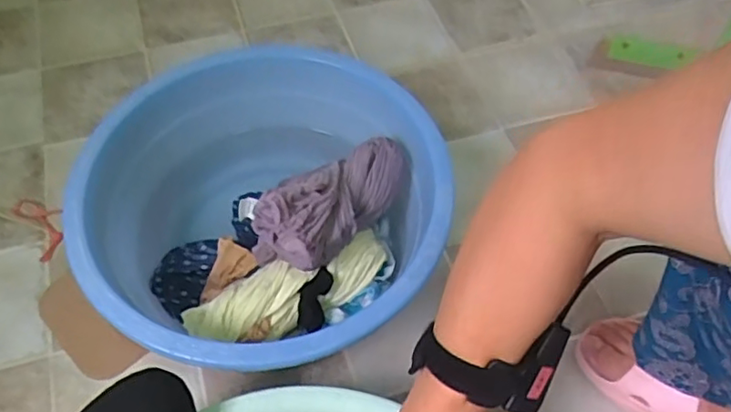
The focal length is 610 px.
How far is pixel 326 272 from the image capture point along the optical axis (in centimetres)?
60.2

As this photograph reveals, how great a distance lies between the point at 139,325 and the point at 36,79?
0.557 m

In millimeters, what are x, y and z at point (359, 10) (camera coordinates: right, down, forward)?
(-9, -312, 979)

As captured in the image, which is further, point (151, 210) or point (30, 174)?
point (30, 174)

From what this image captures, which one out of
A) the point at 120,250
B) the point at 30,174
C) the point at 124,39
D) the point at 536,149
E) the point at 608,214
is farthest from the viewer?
the point at 124,39

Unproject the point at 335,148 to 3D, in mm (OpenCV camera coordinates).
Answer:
(-36, -71, 749)

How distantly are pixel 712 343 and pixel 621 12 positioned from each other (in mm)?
735

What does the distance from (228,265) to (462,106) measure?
43.1 cm

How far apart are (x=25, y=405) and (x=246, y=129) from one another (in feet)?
1.233

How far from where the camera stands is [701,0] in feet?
3.356

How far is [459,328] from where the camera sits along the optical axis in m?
0.375

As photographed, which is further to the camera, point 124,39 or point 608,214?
point 124,39

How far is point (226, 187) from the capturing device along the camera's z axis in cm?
74.1

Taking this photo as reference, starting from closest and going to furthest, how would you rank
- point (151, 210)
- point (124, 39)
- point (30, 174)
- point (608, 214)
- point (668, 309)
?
point (608, 214), point (668, 309), point (151, 210), point (30, 174), point (124, 39)

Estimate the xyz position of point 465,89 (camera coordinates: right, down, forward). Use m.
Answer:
(0.147, -0.171, 0.903)

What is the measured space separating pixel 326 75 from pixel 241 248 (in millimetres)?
216

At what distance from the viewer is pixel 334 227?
0.577 m

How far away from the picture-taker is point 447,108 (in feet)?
2.917

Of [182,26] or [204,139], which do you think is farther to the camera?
[182,26]

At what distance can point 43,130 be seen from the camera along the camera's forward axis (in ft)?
2.729

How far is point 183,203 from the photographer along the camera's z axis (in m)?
0.715

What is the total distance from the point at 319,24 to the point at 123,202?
0.460 m

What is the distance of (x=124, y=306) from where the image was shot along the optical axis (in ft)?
1.693
